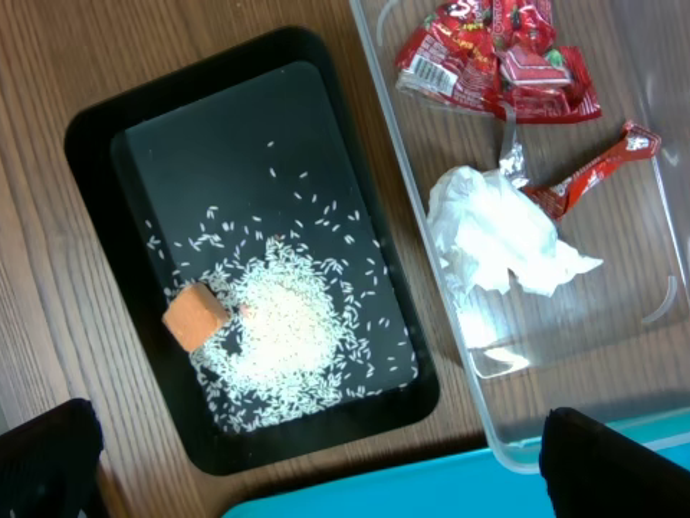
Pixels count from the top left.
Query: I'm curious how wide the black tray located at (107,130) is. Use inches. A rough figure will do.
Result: 8 in
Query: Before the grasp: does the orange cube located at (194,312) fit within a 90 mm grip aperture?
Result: yes
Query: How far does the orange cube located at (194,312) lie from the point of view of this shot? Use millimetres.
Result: 332 mm
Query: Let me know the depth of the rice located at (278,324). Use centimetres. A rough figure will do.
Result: 35 cm
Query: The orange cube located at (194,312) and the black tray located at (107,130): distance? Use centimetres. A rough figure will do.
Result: 14 cm
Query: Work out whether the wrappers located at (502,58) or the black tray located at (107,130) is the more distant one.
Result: the black tray
